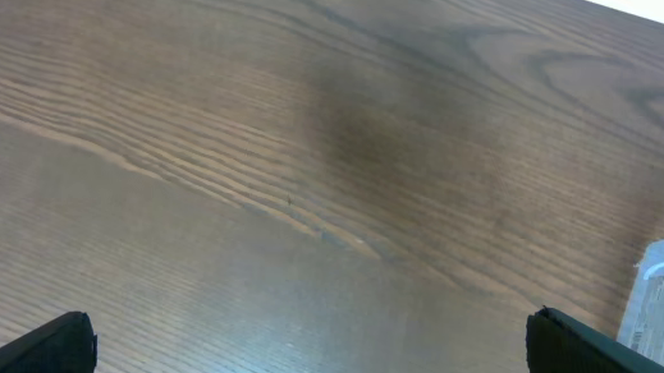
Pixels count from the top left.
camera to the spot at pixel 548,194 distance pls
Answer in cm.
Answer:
Approximately 40.3 cm
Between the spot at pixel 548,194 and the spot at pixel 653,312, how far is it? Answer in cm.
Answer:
Approximately 12.7 cm
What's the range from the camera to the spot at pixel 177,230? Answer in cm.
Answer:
Approximately 38.7 cm
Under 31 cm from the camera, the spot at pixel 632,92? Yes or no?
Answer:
No
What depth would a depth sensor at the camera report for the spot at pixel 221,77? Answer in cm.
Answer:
Approximately 42.9 cm
